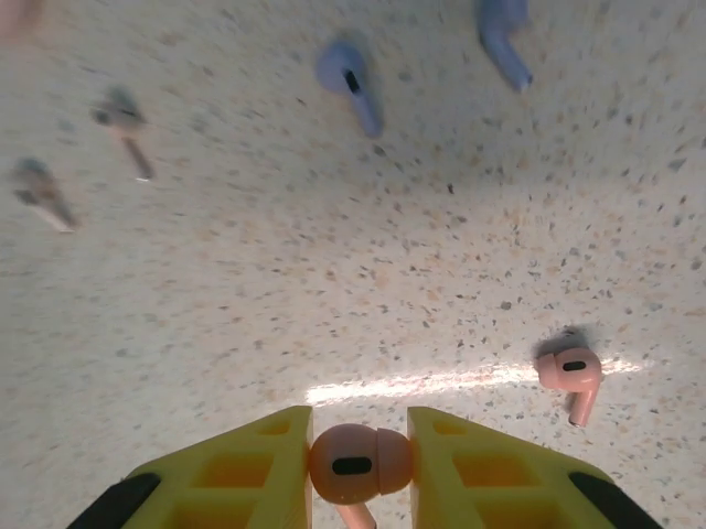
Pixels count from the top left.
In three-dimensional space, how far apart are the spot at (25,494) and the spot at (62,131)?
A. 2.2 inches
B. 8.2 inches
C. 4.3 inches
Answer: B
Tell me the distance from the viewpoint to the spot at (25,494).
A. 13.8 inches
B. 9.7 inches
C. 6.9 inches
Answer: B
Depth-wise, how much farther is the spot at (396,510) than the spot at (360,494)?
A. 7.0 inches
B. 11.4 inches
C. 4.3 inches
D. 18.4 inches
Answer: C
Say whether the spot at (469,478) sits closer to the lens than the spot at (62,131) does.
A. No
B. Yes
Answer: B
In this picture, how far from the camera is the spot at (618,420)?
A. 2.4 inches
B. 3.9 inches
C. 6.4 inches
Answer: C
